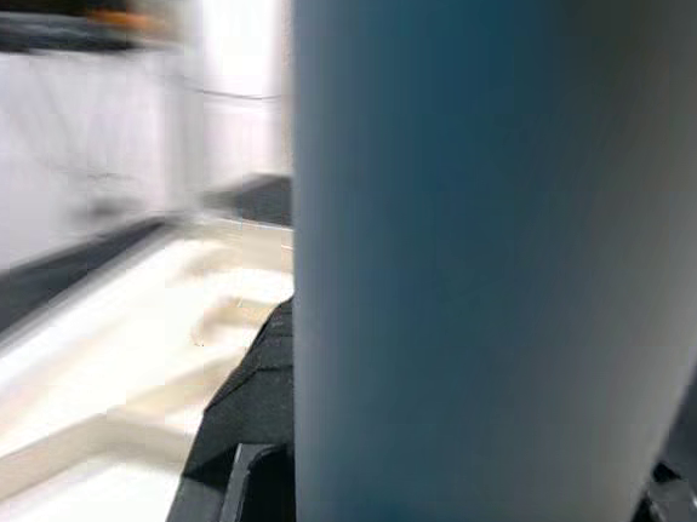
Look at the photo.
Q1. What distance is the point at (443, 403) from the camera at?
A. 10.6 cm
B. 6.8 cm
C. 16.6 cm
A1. B

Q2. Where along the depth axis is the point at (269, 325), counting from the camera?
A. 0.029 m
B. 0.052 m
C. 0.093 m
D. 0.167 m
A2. C

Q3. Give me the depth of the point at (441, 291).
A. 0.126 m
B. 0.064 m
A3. B

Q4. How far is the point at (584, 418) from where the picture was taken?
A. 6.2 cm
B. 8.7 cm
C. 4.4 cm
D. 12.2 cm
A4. A

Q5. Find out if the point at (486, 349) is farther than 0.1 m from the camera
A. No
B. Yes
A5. A

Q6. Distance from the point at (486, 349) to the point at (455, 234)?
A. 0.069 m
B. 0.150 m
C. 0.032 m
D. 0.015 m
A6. D

